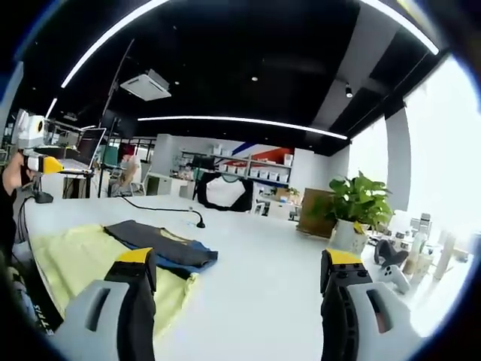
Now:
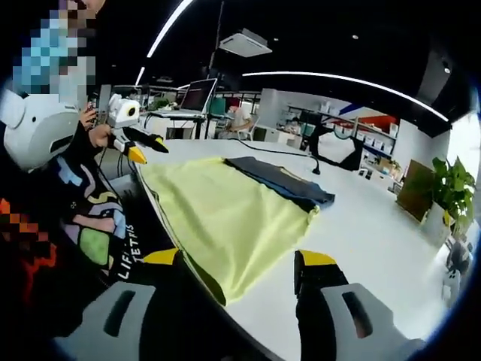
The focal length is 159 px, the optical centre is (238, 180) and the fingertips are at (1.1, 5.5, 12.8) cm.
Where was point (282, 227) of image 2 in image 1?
[159, 301]
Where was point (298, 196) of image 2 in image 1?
[174, 265]
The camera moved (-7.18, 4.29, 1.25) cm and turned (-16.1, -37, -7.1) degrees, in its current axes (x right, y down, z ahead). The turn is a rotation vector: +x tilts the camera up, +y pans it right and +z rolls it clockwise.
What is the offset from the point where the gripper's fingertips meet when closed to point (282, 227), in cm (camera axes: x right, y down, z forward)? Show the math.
In image 1: (159, 301)
Lens distortion: too large to triangulate
Estimated depth ≈ 22.5 cm
Right of the camera ≈ 6.7 cm
Down from the camera ≈ 7.1 cm
From the fingertips = (right, down, depth) - fingertips = (6.7, 7.1, 22.5) - (1.1, 5.5, 12.8) = (5.6, 1.6, 9.7) cm
Between the fingers? no
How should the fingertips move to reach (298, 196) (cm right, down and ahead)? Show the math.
In image 1: (174, 265)
Lens distortion: too large to triangulate
Estimated depth ≈ 32.7 cm
Right of the camera ≈ 13.1 cm
Down from the camera ≈ 3.6 cm
From the fingertips = (right, down, depth) - fingertips = (13.1, 3.6, 32.7) - (1.1, 5.5, 12.8) = (12.0, -1.9, 19.9) cm
Between the fingers? no
